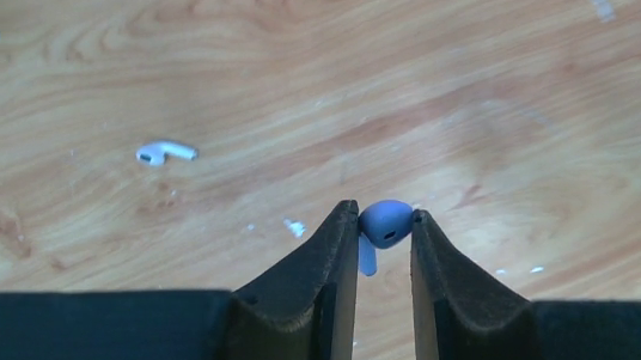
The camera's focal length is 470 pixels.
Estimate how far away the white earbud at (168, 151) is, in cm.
26.7
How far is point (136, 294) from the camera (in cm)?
3.5
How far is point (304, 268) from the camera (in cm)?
9.2
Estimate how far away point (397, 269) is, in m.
0.308
